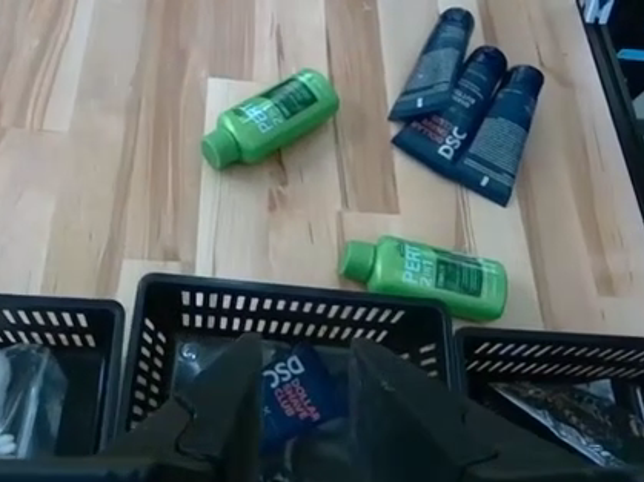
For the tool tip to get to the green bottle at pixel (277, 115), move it 0 centimetres left, 5 centimetres up and 24 centimetres forward.
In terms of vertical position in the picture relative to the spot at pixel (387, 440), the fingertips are further up.
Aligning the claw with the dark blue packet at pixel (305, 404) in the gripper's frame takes 1 centimetre right and 10 centimetres down.
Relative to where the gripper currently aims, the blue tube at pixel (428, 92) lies 10 centimetres right and 6 centimetres up.
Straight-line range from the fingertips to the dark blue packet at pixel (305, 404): 16 centimetres.
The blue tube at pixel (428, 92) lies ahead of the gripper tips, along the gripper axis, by 27 centimetres.
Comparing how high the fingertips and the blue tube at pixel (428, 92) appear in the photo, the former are lower.
